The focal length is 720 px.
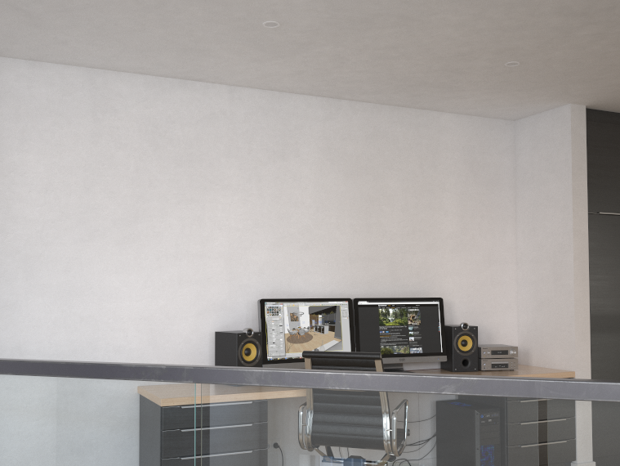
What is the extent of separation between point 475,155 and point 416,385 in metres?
3.99

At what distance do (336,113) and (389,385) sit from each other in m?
3.43

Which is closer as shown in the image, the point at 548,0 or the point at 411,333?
the point at 548,0

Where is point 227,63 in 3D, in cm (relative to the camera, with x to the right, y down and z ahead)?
(-50, -102, 439)

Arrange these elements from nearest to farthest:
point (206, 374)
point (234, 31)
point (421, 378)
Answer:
point (421, 378) < point (206, 374) < point (234, 31)

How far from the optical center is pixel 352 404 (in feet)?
6.73

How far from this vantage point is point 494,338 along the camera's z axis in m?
5.65

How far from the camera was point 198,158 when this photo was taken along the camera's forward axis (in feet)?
15.5

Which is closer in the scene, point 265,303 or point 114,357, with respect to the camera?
point 114,357

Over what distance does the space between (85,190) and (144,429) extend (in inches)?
96.5

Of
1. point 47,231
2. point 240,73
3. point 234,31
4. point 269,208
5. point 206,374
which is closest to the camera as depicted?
point 206,374

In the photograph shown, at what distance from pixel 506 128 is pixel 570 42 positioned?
181cm

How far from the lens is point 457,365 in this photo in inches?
204

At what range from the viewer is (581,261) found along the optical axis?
5287 mm

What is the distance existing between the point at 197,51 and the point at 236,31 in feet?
1.35

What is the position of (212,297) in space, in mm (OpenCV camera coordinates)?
(-632, 423, 4693)

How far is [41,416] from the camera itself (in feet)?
7.90

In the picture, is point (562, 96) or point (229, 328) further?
point (562, 96)

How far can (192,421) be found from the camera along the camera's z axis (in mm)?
2216

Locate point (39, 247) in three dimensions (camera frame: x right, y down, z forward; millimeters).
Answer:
(-1593, 85, 4262)

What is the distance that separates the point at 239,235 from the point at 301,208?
19.5 inches

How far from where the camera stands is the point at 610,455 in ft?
5.97

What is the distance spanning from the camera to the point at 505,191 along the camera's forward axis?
5798 millimetres
